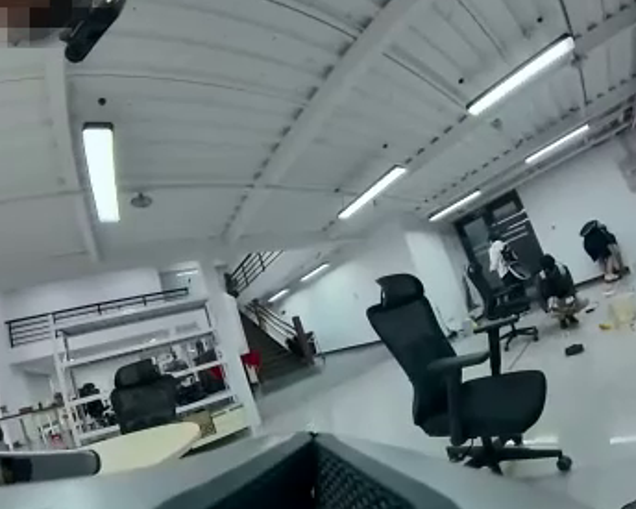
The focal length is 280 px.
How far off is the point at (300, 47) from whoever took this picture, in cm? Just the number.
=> 187.6
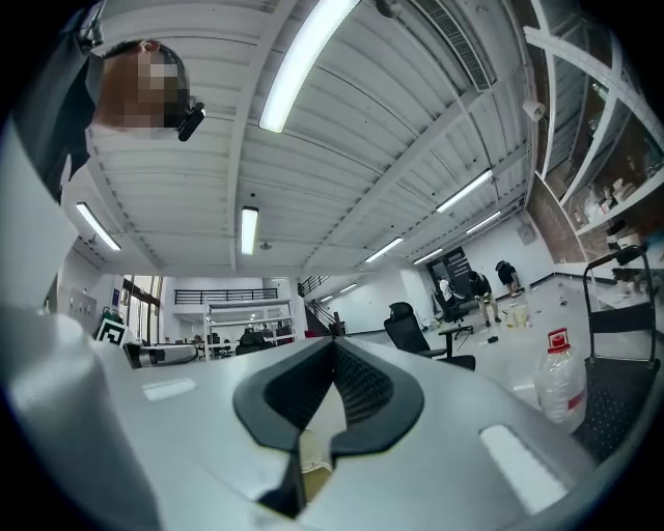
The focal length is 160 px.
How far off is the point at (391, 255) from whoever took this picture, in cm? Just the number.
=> 510.2
